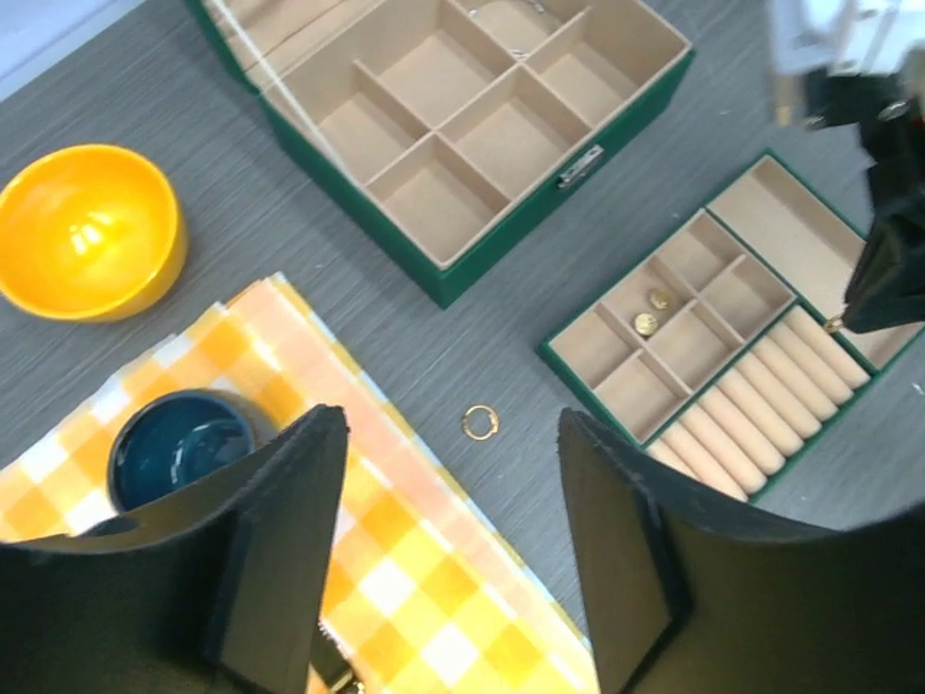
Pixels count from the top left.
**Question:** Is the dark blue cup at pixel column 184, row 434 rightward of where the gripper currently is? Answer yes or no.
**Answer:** no

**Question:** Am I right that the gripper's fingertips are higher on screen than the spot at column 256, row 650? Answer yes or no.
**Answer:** yes

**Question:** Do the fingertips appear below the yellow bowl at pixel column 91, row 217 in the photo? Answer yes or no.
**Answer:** yes

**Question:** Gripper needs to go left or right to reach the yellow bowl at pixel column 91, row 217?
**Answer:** left

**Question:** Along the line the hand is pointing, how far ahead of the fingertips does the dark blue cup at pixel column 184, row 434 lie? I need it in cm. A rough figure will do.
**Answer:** 10

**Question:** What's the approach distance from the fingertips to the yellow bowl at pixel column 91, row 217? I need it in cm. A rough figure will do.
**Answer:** 22

